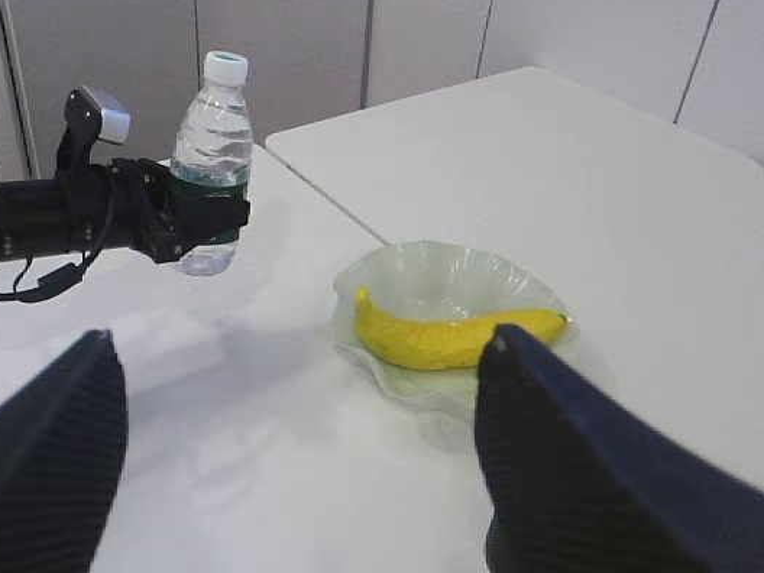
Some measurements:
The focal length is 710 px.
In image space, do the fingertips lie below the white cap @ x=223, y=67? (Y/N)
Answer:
Y
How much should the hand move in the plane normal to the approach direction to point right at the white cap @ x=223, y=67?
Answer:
4.8 centimetres to the left and 5.5 centimetres down
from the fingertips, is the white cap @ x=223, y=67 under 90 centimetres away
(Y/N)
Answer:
Y
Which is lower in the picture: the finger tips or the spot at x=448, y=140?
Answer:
the finger tips
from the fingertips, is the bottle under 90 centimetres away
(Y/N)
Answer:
Y
